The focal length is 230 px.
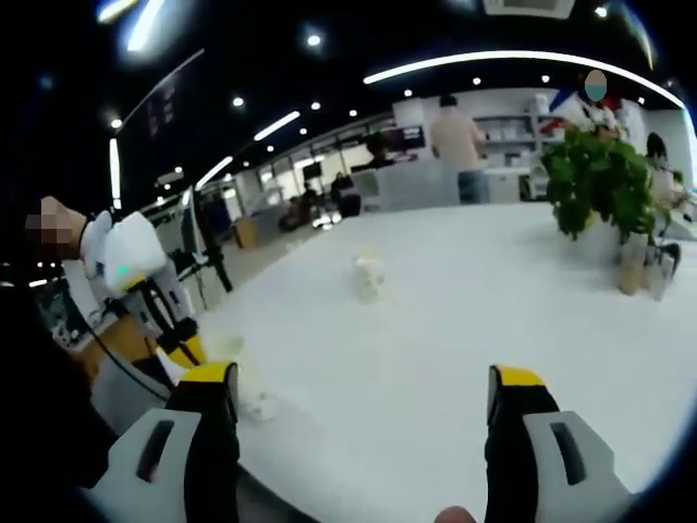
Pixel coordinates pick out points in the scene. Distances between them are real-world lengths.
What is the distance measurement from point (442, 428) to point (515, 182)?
290.2 cm

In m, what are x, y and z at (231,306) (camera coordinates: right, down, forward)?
(-0.394, 0.127, 0.621)

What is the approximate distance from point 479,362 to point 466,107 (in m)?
5.34

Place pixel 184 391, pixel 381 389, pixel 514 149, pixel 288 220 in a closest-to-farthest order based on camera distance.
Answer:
1. pixel 184 391
2. pixel 381 389
3. pixel 514 149
4. pixel 288 220

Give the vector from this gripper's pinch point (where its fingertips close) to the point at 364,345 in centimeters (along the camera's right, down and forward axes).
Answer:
(-0.5, 7.4, 22.7)

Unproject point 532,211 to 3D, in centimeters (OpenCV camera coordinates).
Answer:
(71.1, -22.1, 74.9)

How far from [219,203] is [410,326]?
6.23 metres

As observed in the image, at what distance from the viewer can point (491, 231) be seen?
0.66 m

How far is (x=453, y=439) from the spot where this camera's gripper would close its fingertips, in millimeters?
158

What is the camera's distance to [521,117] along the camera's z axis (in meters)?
3.12

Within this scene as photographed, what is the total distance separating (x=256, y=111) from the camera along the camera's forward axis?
11.228 feet

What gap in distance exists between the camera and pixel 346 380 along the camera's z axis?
29.4cm

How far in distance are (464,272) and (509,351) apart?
0.25 meters

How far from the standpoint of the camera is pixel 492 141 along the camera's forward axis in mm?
3709

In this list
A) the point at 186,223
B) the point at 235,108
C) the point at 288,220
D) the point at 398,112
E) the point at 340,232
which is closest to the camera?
the point at 186,223

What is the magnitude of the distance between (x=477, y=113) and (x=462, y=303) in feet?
16.86

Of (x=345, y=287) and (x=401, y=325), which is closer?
(x=401, y=325)

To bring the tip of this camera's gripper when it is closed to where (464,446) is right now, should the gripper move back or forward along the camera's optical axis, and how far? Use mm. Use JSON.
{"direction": "forward", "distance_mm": 35}

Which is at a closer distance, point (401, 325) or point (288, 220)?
point (401, 325)

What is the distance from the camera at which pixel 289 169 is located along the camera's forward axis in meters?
5.55

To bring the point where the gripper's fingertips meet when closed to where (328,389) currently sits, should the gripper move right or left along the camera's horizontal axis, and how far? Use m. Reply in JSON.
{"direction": "left", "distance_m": 0.056}

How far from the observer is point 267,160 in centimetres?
531.1

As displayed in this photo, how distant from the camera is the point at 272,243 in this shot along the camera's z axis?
16.587 feet

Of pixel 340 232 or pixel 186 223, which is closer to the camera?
pixel 186 223

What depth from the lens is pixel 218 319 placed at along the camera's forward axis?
55.6cm

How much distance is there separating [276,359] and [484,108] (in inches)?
213.23

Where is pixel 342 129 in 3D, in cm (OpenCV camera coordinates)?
(-46.0, -346.3, 515.1)
